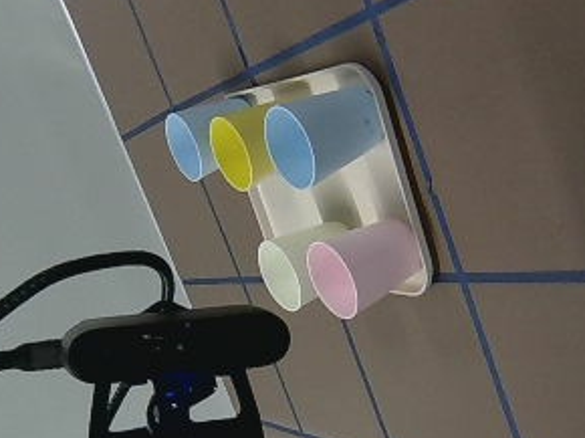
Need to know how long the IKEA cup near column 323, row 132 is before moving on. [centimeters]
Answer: 9.8
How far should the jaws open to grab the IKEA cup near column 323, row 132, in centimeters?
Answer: 6.7
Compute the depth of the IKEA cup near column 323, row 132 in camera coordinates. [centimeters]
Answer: 78.2
